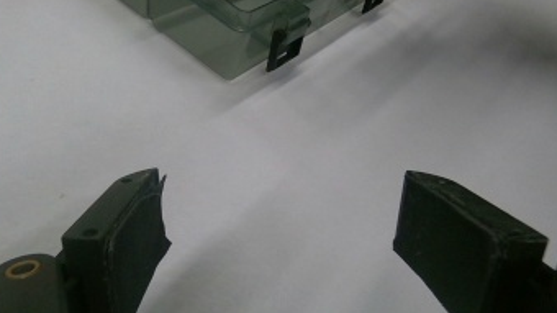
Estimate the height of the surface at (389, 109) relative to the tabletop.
about 0.000 meters

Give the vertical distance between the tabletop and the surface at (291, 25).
about 0.030 meters

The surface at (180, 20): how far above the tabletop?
about 0.017 meters

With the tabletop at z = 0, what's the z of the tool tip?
about 0.035 meters

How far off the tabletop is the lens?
about 0.128 meters

